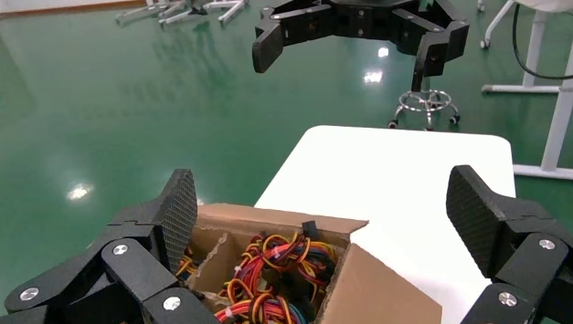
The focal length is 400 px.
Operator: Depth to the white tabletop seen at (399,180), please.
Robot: Relative to the camera, the white tabletop seen at (399,180) sits at a depth of 36.9 inches.
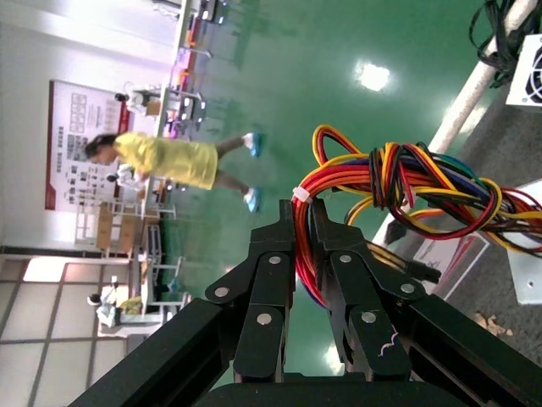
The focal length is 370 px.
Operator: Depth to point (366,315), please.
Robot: Relative to the camera, point (366,315) sits at a depth of 3.7 inches.
